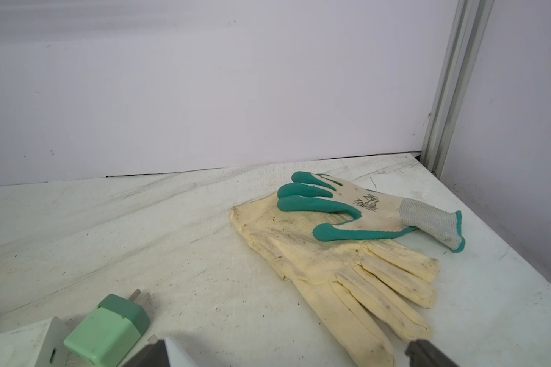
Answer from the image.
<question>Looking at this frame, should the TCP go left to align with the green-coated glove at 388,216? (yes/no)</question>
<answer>No.</answer>
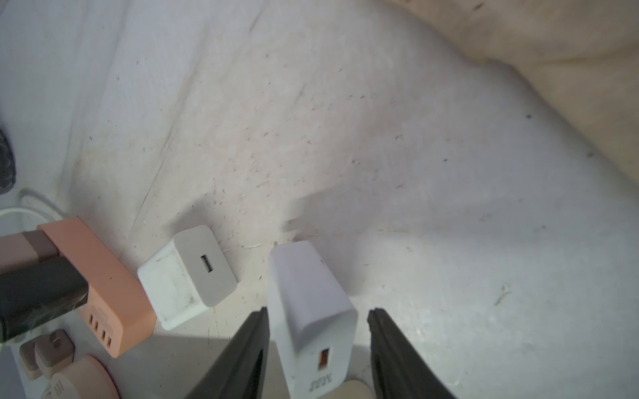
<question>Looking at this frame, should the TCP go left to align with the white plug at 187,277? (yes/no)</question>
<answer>Yes.</answer>
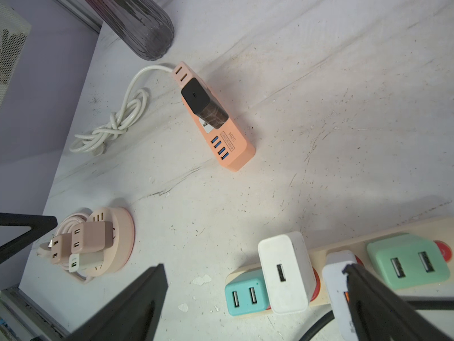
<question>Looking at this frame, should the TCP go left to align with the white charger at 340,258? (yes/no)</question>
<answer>No.</answer>
